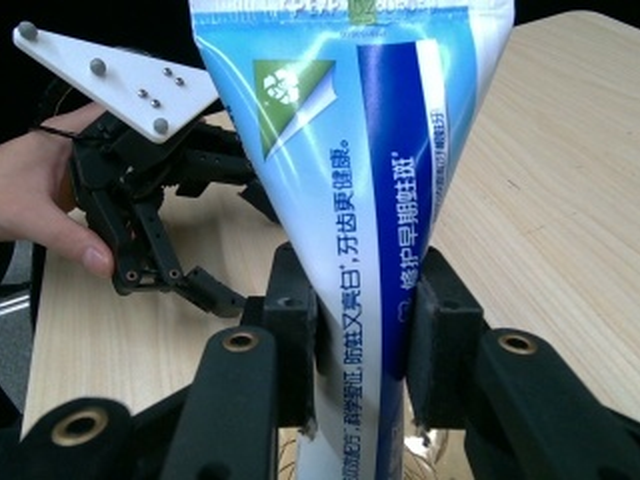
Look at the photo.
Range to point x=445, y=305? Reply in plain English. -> The distance from the camera to point x=445, y=305 is 7.3 centimeters.
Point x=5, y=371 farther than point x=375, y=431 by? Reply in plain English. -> The extra depth of point x=5, y=371 over point x=375, y=431 is 97.2 centimeters.
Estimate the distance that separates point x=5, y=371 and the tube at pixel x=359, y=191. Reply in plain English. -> A string stretched from point x=5, y=371 to the tube at pixel x=359, y=191 would measure 130.7 centimeters.
